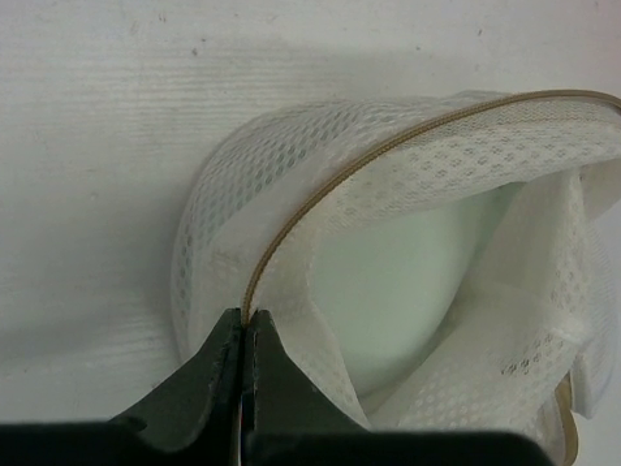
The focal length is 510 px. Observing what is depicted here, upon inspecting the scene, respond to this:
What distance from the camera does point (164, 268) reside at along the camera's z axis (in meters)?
0.212

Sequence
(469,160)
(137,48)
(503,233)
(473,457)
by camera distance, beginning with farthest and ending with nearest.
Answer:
(503,233) > (137,48) > (469,160) > (473,457)

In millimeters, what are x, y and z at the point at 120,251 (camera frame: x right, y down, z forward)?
(-78, 8, 202)

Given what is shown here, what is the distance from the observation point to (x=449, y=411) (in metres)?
0.219

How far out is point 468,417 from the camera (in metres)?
0.217

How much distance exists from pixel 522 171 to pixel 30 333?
0.193 metres

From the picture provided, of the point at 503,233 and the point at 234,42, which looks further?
the point at 503,233

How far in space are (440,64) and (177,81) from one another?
0.464 ft

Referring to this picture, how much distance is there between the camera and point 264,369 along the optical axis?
96 millimetres

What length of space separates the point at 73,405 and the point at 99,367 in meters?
0.018

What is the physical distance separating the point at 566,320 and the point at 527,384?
3.1 centimetres

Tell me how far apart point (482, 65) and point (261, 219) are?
191 millimetres

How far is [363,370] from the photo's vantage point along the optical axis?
252 millimetres

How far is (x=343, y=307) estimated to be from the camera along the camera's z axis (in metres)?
0.247

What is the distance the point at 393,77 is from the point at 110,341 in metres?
0.183

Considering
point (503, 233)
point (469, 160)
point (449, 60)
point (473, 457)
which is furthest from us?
point (449, 60)

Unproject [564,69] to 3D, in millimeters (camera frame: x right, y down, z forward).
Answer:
(155, -100, 316)

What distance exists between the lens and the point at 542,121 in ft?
0.594

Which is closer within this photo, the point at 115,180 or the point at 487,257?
the point at 115,180

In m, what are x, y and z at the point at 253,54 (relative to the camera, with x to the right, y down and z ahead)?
(-0.025, -0.078, 0.221)

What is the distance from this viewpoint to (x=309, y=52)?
23.3 cm

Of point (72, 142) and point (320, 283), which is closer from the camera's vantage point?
point (72, 142)

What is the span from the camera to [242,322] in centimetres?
13.0
